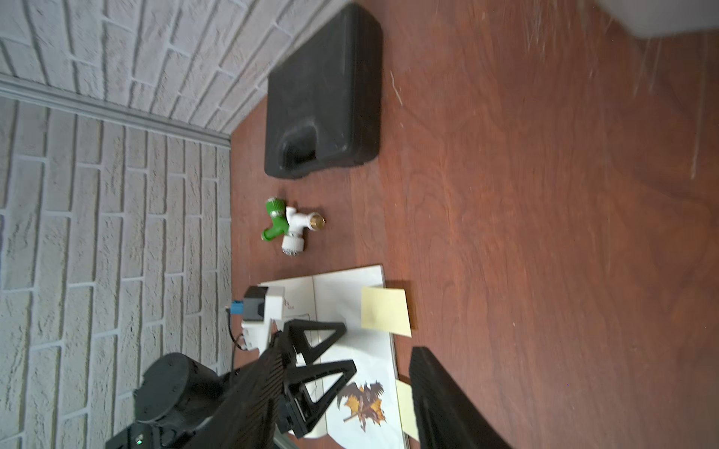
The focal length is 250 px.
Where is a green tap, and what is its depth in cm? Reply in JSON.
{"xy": [275, 204], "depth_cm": 51.5}
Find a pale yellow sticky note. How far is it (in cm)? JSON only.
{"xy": [385, 315], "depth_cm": 33.7}
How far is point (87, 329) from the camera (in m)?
0.594
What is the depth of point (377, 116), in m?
0.339
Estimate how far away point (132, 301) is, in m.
0.655
